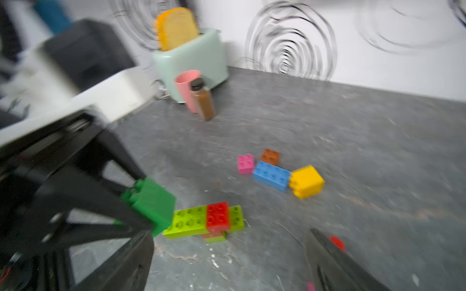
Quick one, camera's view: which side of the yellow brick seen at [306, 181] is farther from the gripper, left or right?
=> Right
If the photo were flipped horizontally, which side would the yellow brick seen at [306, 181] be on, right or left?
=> Left
